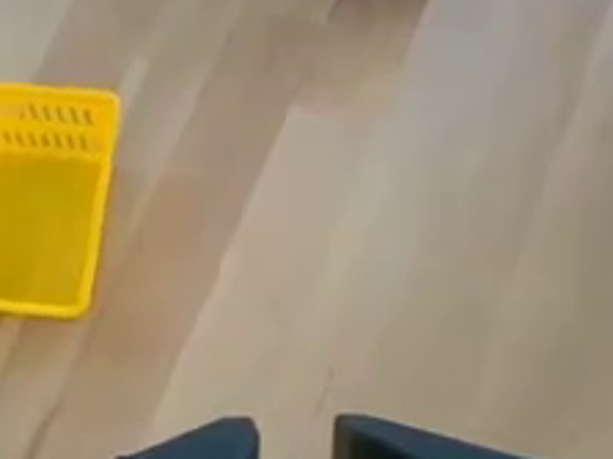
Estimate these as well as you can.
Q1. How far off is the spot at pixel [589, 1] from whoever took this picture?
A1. 52.2 cm

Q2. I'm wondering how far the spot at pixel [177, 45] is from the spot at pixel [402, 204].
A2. 15.4 cm

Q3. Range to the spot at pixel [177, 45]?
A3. 50.3 cm

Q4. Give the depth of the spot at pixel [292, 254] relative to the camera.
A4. 46.1 cm

